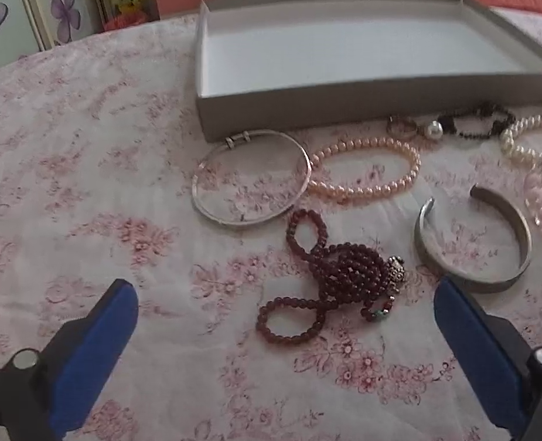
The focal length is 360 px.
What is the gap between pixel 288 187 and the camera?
0.662ft

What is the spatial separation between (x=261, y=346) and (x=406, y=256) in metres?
0.08

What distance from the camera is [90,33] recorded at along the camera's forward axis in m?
1.69

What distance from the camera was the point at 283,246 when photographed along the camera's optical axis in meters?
0.18

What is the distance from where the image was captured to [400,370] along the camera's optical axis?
135 millimetres

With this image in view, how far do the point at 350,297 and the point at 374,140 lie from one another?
11.2cm

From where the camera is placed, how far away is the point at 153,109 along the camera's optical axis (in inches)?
10.28

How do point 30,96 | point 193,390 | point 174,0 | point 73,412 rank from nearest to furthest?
point 73,412, point 193,390, point 30,96, point 174,0

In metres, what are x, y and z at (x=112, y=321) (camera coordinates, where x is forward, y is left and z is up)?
(0.094, 0.045, -0.030)

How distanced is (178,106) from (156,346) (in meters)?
0.18

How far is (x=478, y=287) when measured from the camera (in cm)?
15.0

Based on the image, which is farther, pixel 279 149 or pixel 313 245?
pixel 279 149

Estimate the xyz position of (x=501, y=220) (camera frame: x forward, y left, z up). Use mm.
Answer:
(175, -131, -3)

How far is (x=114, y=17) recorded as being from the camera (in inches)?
70.65

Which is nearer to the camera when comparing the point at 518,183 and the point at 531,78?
the point at 518,183

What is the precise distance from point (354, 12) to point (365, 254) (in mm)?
313

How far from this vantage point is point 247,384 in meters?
0.14

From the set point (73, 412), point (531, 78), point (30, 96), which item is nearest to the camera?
point (73, 412)

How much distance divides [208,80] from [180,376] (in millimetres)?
227

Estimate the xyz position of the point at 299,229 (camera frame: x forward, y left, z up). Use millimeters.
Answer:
(185, -14, -4)

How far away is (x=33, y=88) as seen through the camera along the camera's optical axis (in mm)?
318

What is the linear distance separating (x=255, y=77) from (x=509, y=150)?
0.20m

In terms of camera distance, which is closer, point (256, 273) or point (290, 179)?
point (256, 273)
